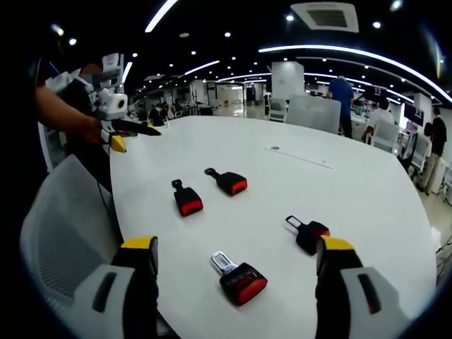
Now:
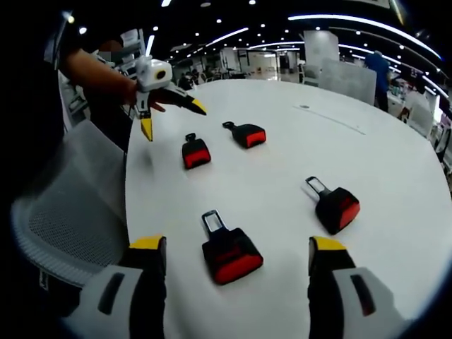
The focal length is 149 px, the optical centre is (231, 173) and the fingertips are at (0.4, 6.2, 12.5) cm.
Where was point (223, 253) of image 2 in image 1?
[239, 281]
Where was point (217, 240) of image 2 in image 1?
[232, 274]
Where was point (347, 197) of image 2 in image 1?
[319, 228]
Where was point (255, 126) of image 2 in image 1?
[236, 174]
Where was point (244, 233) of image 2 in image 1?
[250, 266]
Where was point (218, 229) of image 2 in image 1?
[227, 266]
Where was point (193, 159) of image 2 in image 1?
[188, 208]
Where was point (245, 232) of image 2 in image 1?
[250, 265]
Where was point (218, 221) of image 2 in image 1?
[225, 260]
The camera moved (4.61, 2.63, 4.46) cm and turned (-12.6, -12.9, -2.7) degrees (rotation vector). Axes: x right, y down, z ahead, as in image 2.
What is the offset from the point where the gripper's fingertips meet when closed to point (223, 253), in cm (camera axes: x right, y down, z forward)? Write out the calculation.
Same point in image 1: (239, 281)
Lens distortion: significant, but it mostly cancels in the depth
With the camera's turn undone = (239, 281) rotated by (12.6, 12.9, 2.7) degrees = (267, 241)
Parallax in x = 267 − 223 = 44 px
Pixels from centre = 267 − 231 = 36 px
Depth = (focal length × move right − pixels from centre × move ahead) / parallax = (149 × 4.61 − 36 × 4.46) / 44 = (686.89 − 160.56) / 44 = 526.33 / 44 = 12.0 cm
Right of the camera ≈ -0.7 cm
Down from the camera ≈ 7.2 cm
Offset = (right, down, depth) − fingertips = (-0.7, 7.2, 12.0) − (0.4, 6.2, 12.5) = (-1.1, 1.0, -0.5) cm
Would the fingertips close on that exact spot? maybe
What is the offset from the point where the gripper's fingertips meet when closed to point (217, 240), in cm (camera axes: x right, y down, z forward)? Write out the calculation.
Same point in image 1: (232, 274)
Lens distortion: significant, but it mostly cancels in the depth
With the camera's turn undone = (232, 274) rotated by (12.6, 12.9, 2.7) degrees = (261, 234)
Parallax in x = 261 − 217 = 44 px
Pixels from centre = 261 − 231 = 30 px
Depth = (focal length × move right − pixels from centre × move ahead) / parallax = (149 × 4.61 − 30 × 4.46) / 44 = (686.89 − 133.8) / 44 = 553.09 / 44 = 12.6 cm
Right of the camera ≈ -1.3 cm
Down from the camera ≈ 6.2 cm
Offset = (right, down, depth) − fingertips = (-1.3, 6.2, 12.6) − (0.4, 6.2, 12.5) = (-1.7, 0.0, 0.1) cm
Would the fingertips close on that exact spot? yes
